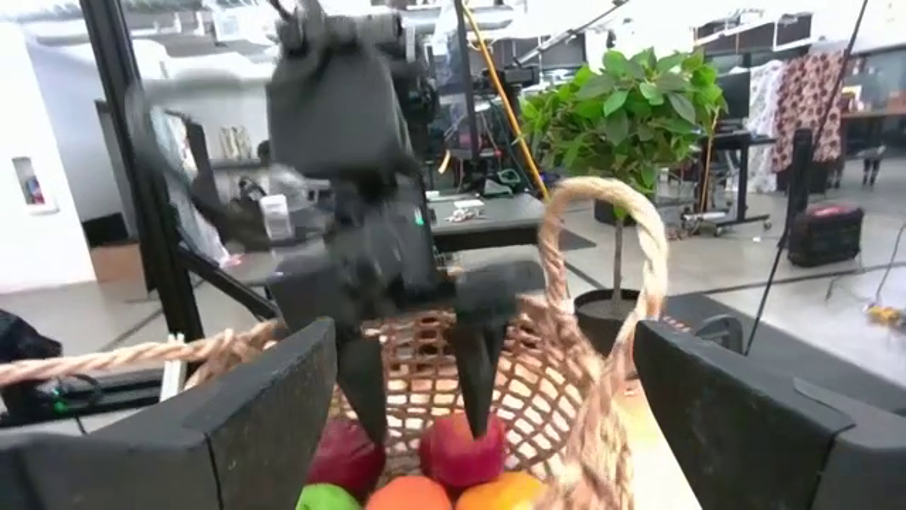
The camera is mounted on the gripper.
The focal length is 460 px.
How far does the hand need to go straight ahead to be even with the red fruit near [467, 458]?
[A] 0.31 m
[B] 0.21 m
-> B
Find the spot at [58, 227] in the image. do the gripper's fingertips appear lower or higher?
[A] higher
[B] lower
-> B
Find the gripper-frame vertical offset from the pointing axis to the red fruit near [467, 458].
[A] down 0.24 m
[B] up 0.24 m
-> A
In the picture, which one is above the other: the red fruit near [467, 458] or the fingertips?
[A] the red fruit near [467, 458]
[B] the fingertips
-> B
